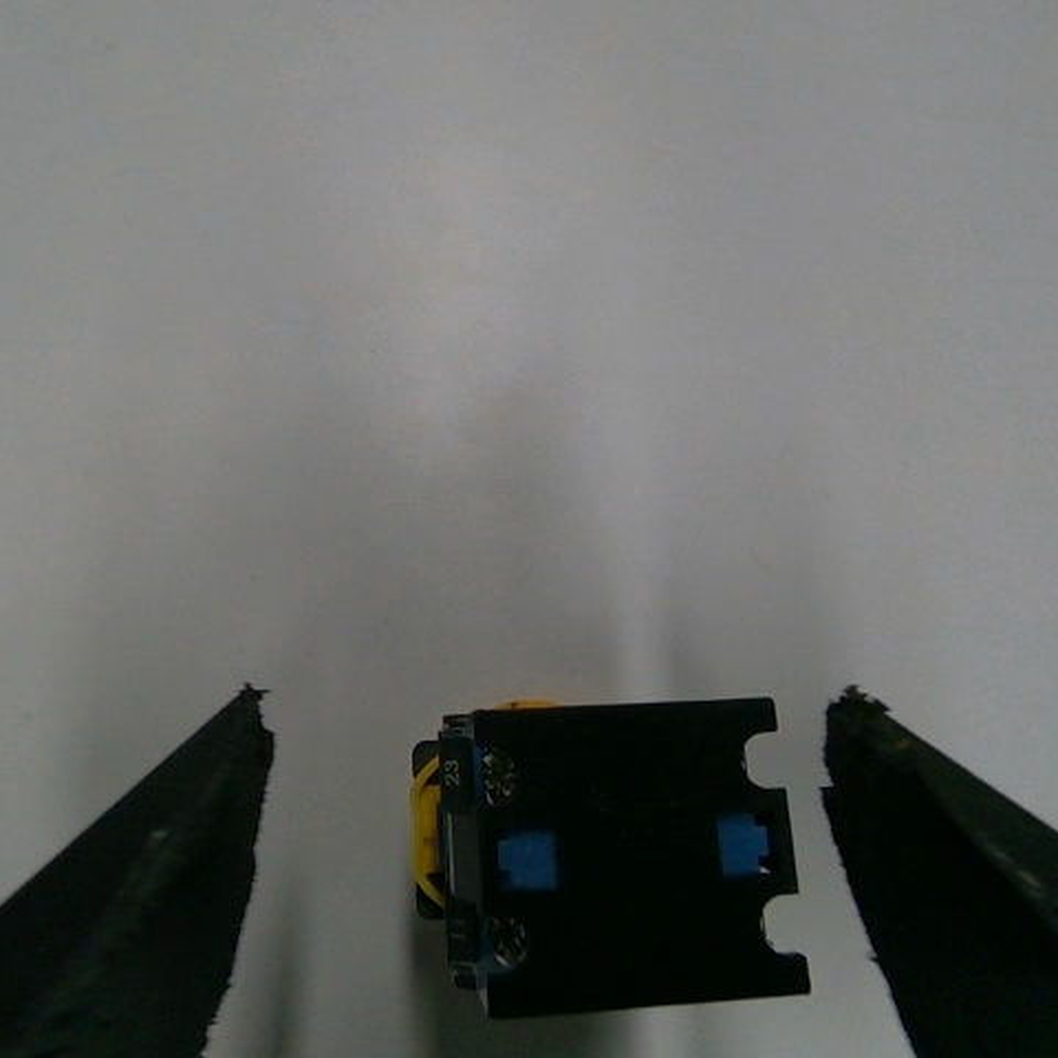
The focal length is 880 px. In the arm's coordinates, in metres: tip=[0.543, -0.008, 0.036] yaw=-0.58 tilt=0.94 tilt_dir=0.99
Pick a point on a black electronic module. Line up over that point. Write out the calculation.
Black electronic module: pixel (618, 851)
Where the gripper would land: (533, 727)
Gap right in the image ≈ 0.007 m
Gap up in the image ≈ -0.014 m
Image right, in the arm's axes = (cos(yaw), sin(yaw)) = (cos(-0.58), sin(-0.58)) = (0.836, -0.548)
Image up, in the arm's axes = (-sin(yaw), cos(yaw)) = (0.548, 0.836)
Move = gap right · image right + gap up · image up = 0.007 · (0.836, -0.548) + (-0.014) · (0.548, 0.836) = (-0.002, -0.016) m
Goal = tip + move = (0.543, -0.008) + (-0.002, -0.016) = (0.541, -0.024) m
Distance to move = √((-0.002)² + (-0.016)²) = 0.016 m
Lined up before moving (within 0.02 m)? 0.016 < 0.02, so yes
